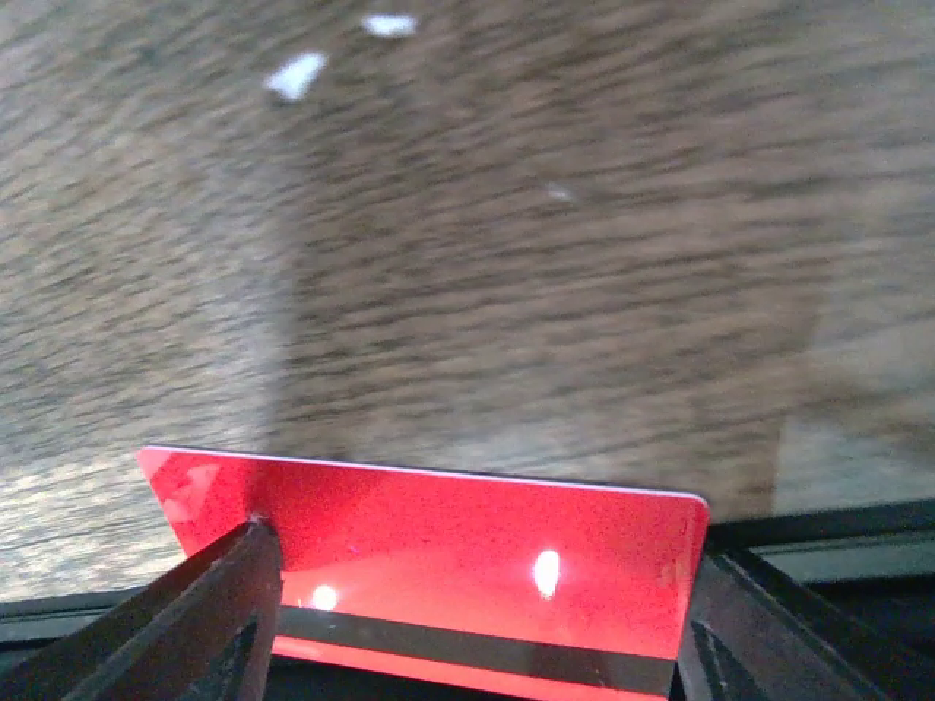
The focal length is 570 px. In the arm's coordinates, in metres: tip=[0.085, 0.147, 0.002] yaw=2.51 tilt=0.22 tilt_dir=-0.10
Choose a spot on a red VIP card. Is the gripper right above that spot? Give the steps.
Red VIP card: pixel (504, 584)
Where the gripper would land: (474, 556)
Offset right in the picture ~ 0.006 m
Offset up in the picture ~ -0.001 m
Picture right, in the arm's axes = (cos(yaw), sin(yaw)) = (cos(2.51), sin(2.51)) = (-0.807, 0.590)
Picture up, in the arm's axes = (-sin(yaw), cos(yaw)) = (-0.590, -0.807)
Move = offset right * picture right + offset up * picture up = 0.006 * (-0.807, 0.590) + (-0.001) * (-0.590, -0.807) = (-0.004, 0.004) m
Goal = tip + move = (0.085, 0.147) + (-0.004, 0.004) = (0.081, 0.151) m
Distance to move = sqrt((-0.004)**2 + 0.004**2) = 0.006 m
Lined up (within 0.02 m)? 0.006 < 0.02, so yes
